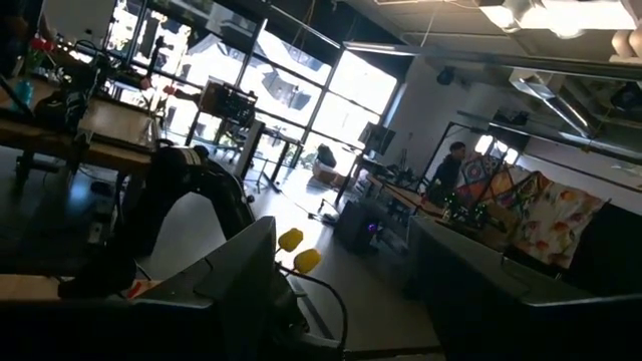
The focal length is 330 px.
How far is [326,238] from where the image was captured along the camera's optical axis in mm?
3851

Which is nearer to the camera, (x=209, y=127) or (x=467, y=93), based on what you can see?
(x=209, y=127)

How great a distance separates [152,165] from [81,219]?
77.20 inches

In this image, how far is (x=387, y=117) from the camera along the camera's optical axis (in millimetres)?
5437

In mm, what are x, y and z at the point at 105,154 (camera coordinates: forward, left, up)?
(1357, 894, 96)

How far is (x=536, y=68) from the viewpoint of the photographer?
2.711 m

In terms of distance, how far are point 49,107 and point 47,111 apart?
0.018 metres

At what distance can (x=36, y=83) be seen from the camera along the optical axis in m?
1.645

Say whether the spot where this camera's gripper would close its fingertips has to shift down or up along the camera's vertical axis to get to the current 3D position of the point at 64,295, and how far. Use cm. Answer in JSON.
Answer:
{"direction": "down", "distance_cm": 18.9}

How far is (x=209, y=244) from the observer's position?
2.713 meters

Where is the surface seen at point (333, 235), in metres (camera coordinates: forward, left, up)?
(4.001, -0.170, -0.699)

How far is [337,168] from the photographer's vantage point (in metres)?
5.189

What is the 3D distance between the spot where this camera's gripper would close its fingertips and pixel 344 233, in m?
3.841

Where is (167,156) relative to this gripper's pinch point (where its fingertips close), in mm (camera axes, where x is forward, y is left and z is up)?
(370, 235, 49)

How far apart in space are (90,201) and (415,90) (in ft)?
15.523

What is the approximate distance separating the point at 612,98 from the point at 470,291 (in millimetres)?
5241

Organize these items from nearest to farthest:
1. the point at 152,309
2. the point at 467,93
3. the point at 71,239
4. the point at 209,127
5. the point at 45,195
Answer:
the point at 152,309, the point at 71,239, the point at 45,195, the point at 209,127, the point at 467,93

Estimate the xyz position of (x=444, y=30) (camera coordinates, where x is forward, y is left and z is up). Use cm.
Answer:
(439.2, -169.4, 199.2)

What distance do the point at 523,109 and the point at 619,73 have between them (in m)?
3.165

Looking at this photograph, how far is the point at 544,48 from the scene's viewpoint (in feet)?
11.297

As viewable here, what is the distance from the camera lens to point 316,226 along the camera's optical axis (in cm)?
405.5

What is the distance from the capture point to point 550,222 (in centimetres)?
438.9

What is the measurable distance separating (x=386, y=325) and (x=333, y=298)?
0.473 m

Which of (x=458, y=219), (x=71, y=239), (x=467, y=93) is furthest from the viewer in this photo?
(x=467, y=93)

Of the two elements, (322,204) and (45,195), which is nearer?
(45,195)

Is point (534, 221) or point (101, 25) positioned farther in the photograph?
point (534, 221)

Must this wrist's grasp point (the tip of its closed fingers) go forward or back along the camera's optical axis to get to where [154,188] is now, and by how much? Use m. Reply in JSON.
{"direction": "forward", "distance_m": 0.386}
